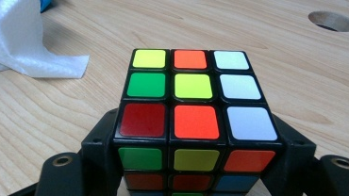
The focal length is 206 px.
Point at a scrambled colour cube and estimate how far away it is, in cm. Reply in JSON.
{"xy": [189, 94], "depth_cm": 7.0}
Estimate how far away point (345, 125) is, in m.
0.143
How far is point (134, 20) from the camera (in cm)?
23.1
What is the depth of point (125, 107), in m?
0.067
